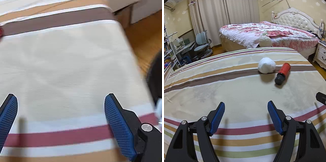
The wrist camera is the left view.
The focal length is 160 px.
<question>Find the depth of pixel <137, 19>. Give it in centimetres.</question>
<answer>104.7 centimeters</answer>
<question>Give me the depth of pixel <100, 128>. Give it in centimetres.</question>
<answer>11.7 centimeters</answer>
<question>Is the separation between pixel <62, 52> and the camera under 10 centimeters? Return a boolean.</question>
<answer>false</answer>
